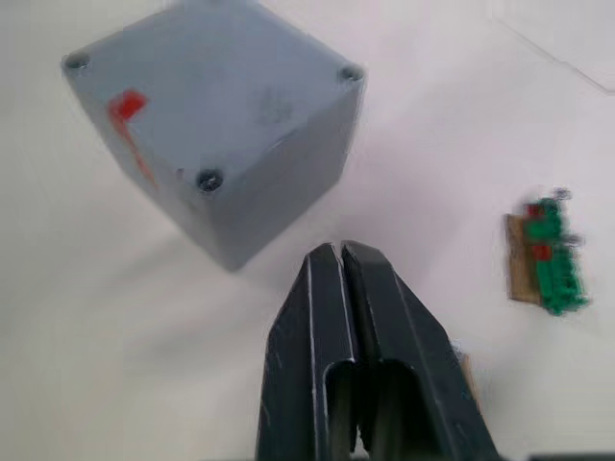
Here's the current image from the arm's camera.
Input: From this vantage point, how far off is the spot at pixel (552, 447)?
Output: about 12.1 cm
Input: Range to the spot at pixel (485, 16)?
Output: about 22.6 cm
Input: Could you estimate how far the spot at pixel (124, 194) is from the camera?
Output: about 15.3 cm
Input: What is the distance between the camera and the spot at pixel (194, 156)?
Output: about 10.2 cm
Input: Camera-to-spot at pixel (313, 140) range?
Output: about 12.2 cm
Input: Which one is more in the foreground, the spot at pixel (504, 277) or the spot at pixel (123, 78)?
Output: the spot at pixel (123, 78)
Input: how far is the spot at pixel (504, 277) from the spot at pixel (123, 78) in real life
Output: about 15.4 cm
